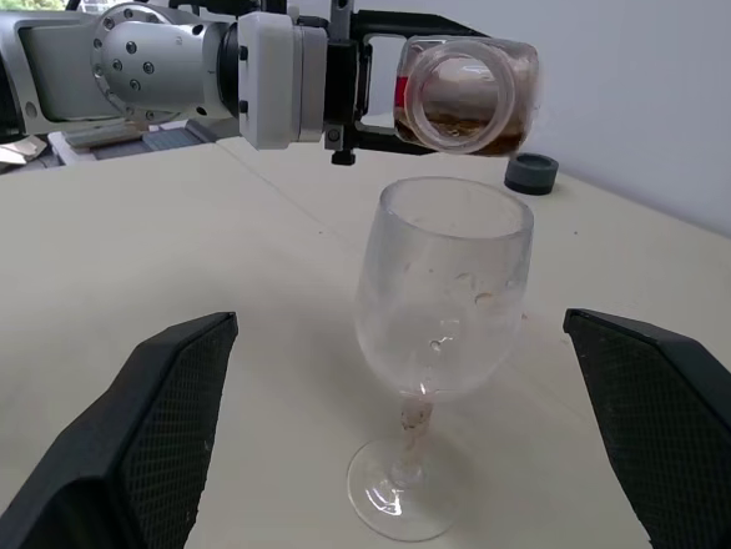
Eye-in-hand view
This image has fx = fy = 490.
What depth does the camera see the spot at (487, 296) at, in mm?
183 mm
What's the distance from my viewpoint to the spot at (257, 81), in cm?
21.3 cm
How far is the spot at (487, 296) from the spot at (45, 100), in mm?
241 mm
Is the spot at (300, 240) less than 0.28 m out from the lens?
nope
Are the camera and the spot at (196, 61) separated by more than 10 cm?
yep
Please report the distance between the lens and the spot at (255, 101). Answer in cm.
21.7 cm
